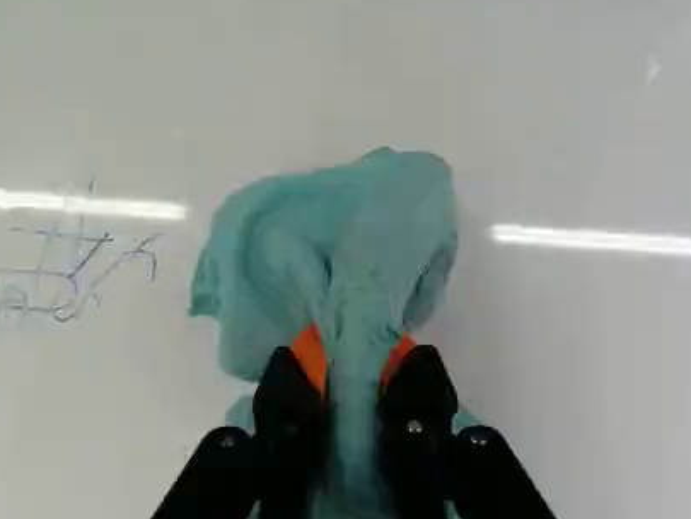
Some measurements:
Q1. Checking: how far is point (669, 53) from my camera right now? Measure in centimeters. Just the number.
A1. 34.2

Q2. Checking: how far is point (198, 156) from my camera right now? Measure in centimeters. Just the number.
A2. 31.8

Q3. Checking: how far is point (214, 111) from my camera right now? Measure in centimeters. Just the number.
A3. 33.1

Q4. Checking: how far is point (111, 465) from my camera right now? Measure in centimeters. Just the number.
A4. 24.9

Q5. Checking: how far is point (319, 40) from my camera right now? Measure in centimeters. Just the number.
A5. 35.2

